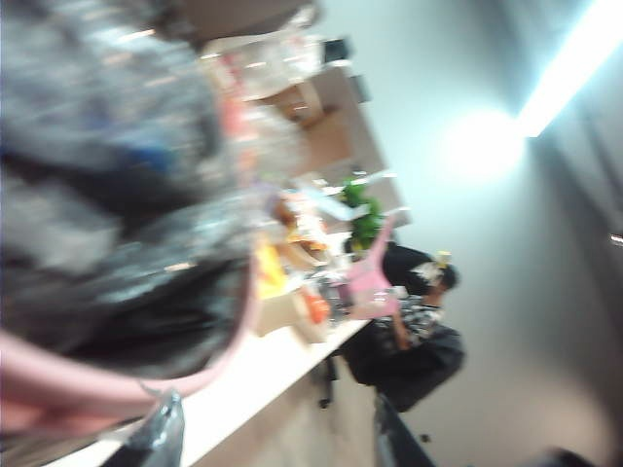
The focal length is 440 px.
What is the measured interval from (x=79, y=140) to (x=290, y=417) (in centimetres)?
281.1

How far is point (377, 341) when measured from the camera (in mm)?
3120

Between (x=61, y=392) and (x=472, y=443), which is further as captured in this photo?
(x=472, y=443)

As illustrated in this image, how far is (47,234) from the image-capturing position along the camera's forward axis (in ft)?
0.40

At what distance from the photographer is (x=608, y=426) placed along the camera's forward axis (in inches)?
177.52

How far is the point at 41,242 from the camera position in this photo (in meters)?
0.12

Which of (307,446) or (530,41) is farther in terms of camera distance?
(530,41)

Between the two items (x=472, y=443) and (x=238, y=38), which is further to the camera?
(x=472, y=443)

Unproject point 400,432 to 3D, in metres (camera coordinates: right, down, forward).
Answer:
(0.015, 0.037, 0.083)

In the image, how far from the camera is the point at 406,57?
4.85 metres

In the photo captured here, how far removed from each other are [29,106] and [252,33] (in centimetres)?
81.7

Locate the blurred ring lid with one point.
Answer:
(194, 374)

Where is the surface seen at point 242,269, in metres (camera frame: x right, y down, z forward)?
(-0.040, 0.018, 0.227)

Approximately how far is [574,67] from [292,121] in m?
3.34

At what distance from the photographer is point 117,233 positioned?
0.15 m

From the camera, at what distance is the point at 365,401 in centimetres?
444.0

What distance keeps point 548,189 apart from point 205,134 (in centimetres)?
513.6

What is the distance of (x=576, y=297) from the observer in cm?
463.5
